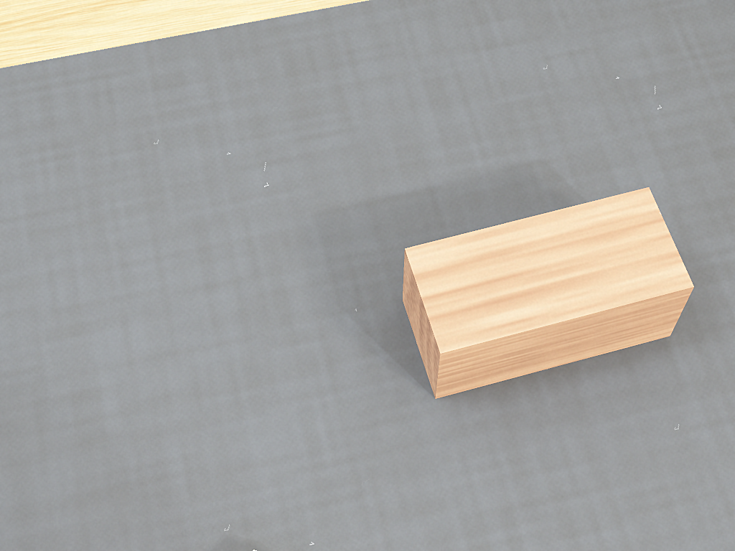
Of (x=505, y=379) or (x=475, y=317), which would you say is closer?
(x=475, y=317)

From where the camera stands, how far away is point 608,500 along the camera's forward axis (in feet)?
1.37

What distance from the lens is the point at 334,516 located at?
1.365 feet

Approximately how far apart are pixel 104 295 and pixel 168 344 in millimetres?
31

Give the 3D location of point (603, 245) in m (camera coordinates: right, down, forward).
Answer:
(0.078, -0.010, 0.419)

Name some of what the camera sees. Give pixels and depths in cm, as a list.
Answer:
- block (543, 291): 41.1 cm

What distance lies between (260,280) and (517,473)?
11.4 centimetres

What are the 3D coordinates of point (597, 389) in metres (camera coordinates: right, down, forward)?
(0.079, 0.039, 0.436)

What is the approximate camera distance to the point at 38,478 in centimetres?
42.3

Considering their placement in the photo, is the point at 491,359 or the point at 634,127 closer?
the point at 491,359

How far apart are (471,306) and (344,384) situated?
0.06 metres

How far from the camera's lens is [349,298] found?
45.3 centimetres

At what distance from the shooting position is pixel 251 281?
0.46 meters

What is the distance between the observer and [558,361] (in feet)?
1.43

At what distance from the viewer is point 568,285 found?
0.41m

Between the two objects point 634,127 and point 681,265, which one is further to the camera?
point 634,127

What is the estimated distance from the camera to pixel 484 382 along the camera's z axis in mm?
435

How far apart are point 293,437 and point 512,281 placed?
0.297 ft
